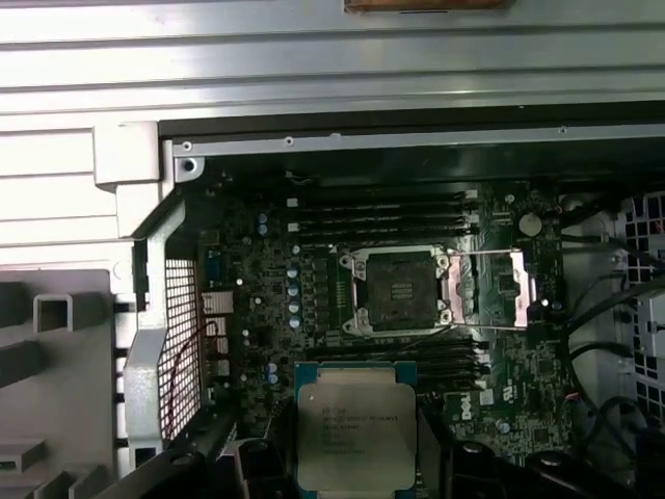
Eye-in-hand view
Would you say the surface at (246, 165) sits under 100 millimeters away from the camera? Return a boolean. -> False
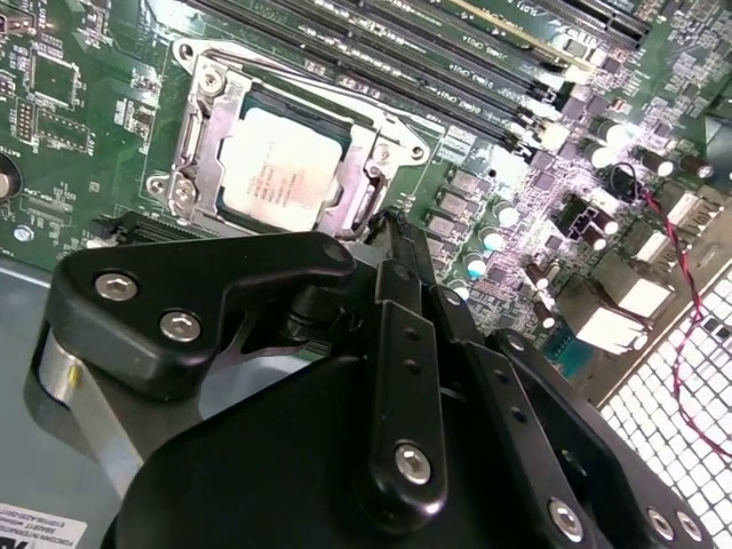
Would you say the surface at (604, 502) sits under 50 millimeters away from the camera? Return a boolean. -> False
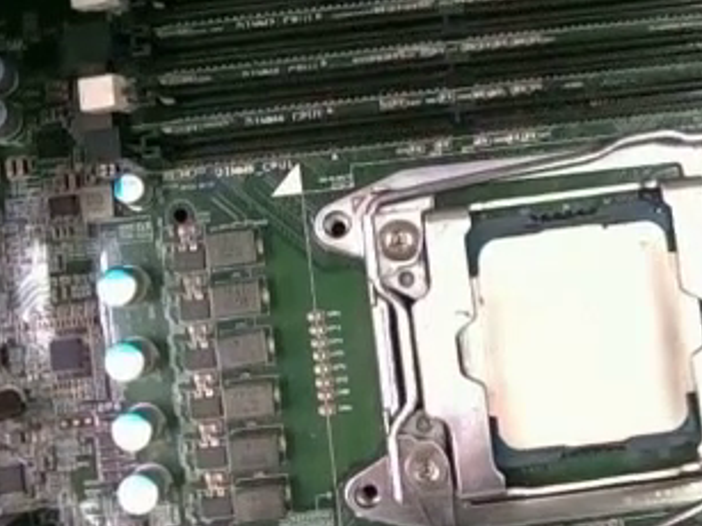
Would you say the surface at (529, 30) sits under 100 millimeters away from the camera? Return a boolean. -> False
